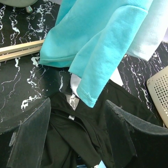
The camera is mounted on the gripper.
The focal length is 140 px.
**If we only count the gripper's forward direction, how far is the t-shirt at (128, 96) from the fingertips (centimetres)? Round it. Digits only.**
22

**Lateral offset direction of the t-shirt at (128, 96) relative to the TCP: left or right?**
right

